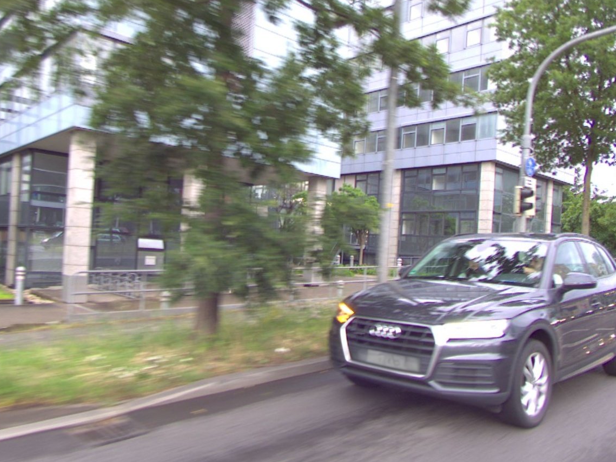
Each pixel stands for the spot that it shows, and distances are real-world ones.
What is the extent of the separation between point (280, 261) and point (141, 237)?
2.47 m

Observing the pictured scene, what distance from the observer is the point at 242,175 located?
6570mm

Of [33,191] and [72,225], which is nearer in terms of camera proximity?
[72,225]

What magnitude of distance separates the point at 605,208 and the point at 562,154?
4425cm

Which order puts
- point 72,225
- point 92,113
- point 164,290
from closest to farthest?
point 164,290, point 92,113, point 72,225

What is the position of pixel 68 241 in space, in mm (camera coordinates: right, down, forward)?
(-8641, 345, 18448)

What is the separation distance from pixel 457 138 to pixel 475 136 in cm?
502

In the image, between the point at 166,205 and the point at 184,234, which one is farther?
the point at 166,205

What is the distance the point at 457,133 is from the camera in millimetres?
45590

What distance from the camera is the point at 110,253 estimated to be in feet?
82.9

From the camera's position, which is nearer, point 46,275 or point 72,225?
point 72,225

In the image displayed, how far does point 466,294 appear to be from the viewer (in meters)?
5.08

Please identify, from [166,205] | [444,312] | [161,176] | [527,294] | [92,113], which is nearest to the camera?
[444,312]

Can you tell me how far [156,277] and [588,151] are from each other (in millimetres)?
17430

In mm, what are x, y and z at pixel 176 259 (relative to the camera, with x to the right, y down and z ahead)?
(-1466, 301, 5804)

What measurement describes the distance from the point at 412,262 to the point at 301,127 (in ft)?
6.72

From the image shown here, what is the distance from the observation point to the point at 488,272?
676 centimetres

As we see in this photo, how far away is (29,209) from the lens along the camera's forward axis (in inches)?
888

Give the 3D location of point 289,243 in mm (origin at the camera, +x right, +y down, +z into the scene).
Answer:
(-250, 154, 6679)

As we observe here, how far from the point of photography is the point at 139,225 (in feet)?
25.4

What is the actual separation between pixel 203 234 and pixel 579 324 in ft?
13.1

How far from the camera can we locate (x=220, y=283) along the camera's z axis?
19.7ft

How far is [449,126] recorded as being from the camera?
1693 inches
